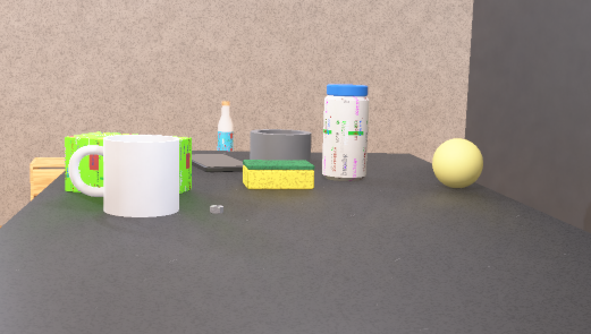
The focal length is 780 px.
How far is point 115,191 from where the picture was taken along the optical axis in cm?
79.6

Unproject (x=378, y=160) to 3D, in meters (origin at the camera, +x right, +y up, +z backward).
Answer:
(0.141, 0.012, -1.321)

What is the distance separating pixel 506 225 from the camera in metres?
0.805

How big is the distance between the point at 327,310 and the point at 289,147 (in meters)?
0.717

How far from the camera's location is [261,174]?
981 millimetres

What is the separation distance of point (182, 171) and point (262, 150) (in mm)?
303

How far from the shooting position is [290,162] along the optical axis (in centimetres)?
101.7

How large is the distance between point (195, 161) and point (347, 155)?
9.78 inches

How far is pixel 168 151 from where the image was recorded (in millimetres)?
800

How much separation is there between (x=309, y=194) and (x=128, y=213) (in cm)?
25.3

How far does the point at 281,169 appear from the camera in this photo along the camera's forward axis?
985mm

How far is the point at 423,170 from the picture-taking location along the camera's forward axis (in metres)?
1.211

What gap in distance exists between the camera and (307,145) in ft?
4.074

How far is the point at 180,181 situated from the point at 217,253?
0.292 meters

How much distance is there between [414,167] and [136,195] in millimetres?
579

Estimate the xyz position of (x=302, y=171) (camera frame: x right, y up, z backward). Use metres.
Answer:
(0.009, -0.006, -0.990)

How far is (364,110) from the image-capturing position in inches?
42.02

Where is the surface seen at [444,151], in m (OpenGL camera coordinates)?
(0.195, 0.021, -1.021)
